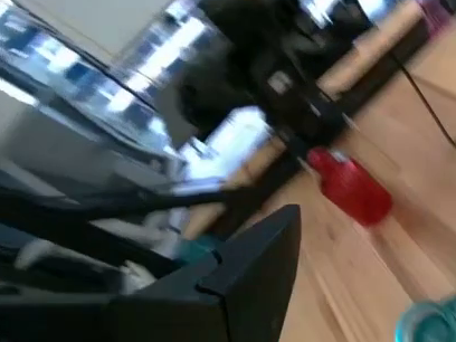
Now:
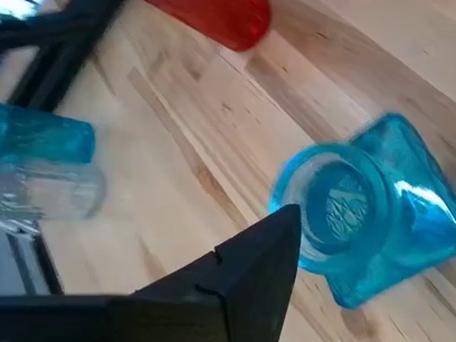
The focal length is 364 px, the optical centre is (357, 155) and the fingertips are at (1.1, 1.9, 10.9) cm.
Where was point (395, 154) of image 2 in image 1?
out of view
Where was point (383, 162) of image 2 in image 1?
out of view
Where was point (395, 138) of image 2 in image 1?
out of view
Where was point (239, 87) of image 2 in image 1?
[362, 251]
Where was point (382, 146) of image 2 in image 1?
out of view
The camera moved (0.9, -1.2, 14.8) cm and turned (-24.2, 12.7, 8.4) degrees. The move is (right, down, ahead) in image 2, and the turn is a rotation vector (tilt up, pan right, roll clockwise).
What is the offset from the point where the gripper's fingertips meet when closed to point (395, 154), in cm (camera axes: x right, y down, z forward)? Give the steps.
Same point in image 1: out of view, so can't triangulate
Depth ≈ 15.2 cm
Right of the camera = (x − centre x) × depth / focal length = (395 − 357) × 15.2 / 364 = 1.6 cm
Down from the camera = (y − centre y) × depth / focal length = (154 − 155) × 15.2 / 364 = 0.0 cm
Offset = (right, down, depth) − fingertips = (1.6, 0.0, 15.2) − (1.1, 1.9, 10.9) = (0.5, -1.9, 4.3) cm
Would the fingertips close on that exact spot? no
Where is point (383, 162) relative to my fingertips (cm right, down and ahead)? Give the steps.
Same point in image 1: out of view, so can't triangulate
Depth ≈ 15.1 cm
Right of the camera = (x − centre x) × depth / focal length = (383 − 357) × 15.1 / 364 = 1.1 cm
Down from the camera = (y − centre y) × depth / focal length = (162 − 155) × 15.1 / 364 = 0.3 cm
Offset = (right, down, depth) − fingertips = (1.1, 0.3, 15.1) − (1.1, 1.9, 10.9) = (0.0, -1.6, 4.2) cm
Would the fingertips close on that exact spot? no
